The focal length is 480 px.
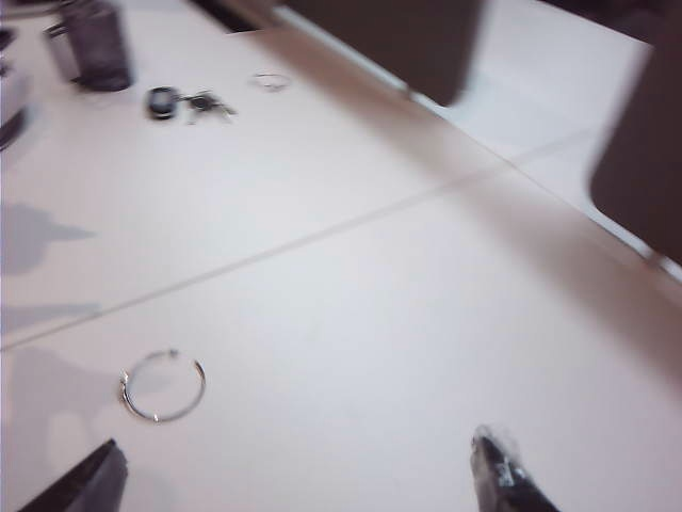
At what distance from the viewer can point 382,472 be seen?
0.33m

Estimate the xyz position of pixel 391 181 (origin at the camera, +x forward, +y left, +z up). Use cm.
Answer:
(59.3, -5.5, 8.9)

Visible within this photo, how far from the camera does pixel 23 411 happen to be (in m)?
0.33

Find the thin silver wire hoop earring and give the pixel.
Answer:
(162,385)

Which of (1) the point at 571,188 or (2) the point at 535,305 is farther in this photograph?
(1) the point at 571,188

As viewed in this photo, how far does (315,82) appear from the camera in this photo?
775mm

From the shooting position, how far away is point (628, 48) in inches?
43.69

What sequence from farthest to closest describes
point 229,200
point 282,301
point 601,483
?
point 229,200 → point 282,301 → point 601,483

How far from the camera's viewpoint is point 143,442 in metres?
0.33

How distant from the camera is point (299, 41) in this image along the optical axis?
901 mm

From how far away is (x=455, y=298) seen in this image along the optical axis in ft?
1.51

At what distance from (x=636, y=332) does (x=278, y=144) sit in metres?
0.45

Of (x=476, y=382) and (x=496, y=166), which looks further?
(x=496, y=166)

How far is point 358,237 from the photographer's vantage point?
0.51m

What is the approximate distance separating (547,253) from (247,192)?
33.6 cm

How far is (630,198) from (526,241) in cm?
10.8

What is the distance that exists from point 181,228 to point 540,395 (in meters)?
0.36

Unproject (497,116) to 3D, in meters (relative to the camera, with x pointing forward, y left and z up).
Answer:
(0.763, -0.235, 0.216)
